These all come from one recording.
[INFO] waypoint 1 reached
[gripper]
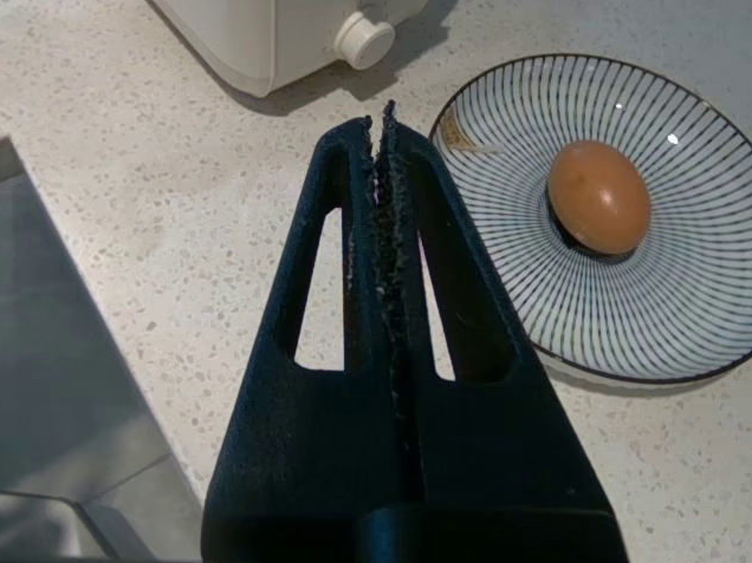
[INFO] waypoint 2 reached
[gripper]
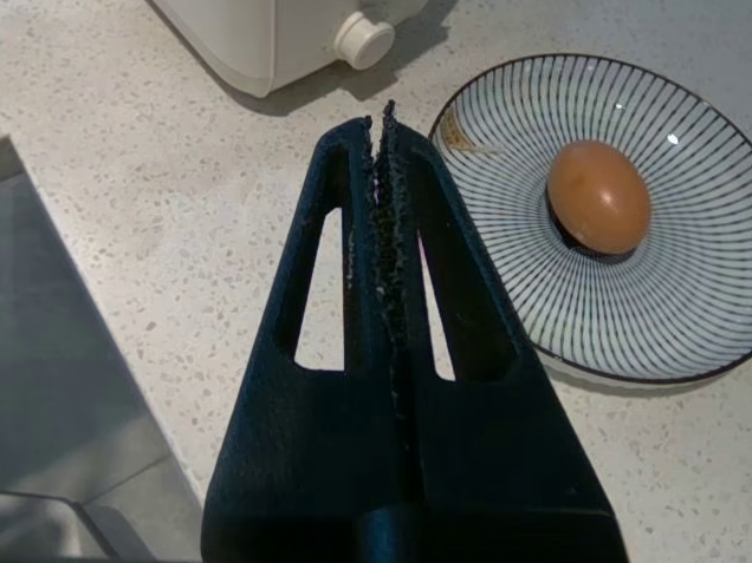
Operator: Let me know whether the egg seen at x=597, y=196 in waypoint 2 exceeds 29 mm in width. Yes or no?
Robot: yes
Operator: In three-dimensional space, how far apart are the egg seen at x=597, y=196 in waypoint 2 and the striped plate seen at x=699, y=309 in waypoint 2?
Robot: about 75 mm
